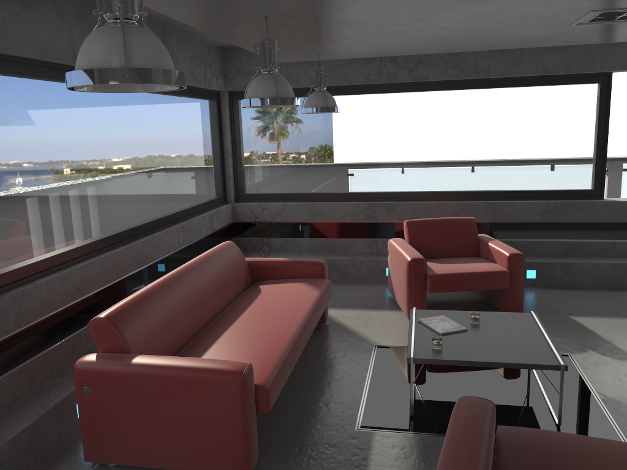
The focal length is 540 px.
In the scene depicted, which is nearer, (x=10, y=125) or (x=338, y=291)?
(x=10, y=125)

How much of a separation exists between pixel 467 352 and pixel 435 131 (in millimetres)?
3913

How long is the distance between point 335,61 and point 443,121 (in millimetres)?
1542

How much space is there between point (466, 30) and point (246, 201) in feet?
13.2

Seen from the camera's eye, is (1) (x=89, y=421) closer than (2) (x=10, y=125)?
Yes

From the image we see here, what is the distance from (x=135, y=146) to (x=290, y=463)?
3.36 meters

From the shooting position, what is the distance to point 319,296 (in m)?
4.68

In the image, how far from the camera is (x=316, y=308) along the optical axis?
4439 mm

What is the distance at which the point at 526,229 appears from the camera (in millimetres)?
6721

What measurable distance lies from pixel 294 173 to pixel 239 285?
2.73m

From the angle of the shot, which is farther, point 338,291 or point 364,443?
point 338,291

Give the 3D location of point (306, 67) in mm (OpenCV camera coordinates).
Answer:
(-89, -2123, 6858)

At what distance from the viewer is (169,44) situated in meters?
5.55

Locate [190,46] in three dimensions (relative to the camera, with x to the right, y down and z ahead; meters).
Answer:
(-1.37, -2.10, 6.06)

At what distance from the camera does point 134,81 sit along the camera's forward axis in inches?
66.2

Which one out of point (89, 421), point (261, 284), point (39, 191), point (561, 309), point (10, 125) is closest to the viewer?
point (89, 421)

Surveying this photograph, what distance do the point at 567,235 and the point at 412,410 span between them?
13.3 ft

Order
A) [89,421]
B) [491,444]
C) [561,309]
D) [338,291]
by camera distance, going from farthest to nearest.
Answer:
[338,291] > [561,309] > [89,421] > [491,444]

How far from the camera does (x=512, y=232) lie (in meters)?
6.76

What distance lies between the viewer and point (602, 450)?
7.69 ft

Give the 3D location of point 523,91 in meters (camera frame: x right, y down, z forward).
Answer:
(2.55, -1.74, 6.60)

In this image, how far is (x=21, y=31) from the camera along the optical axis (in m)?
3.51

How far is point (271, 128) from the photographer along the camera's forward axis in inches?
287
